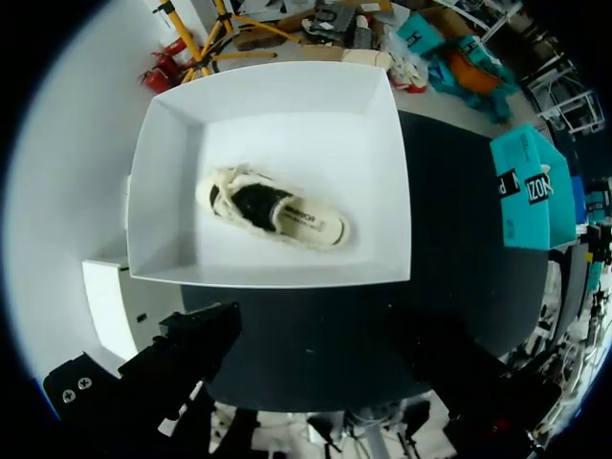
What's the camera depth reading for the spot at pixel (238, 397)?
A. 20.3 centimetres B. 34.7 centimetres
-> B. 34.7 centimetres
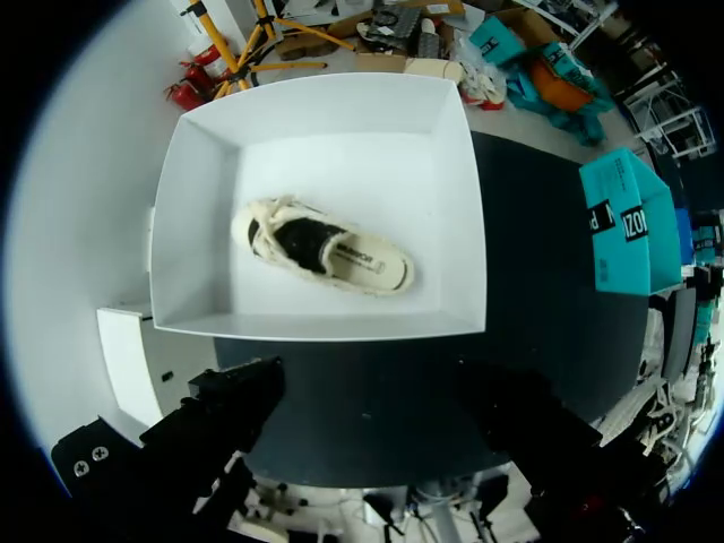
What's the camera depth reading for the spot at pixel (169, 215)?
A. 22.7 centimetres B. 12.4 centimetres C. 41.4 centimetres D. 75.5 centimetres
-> A. 22.7 centimetres
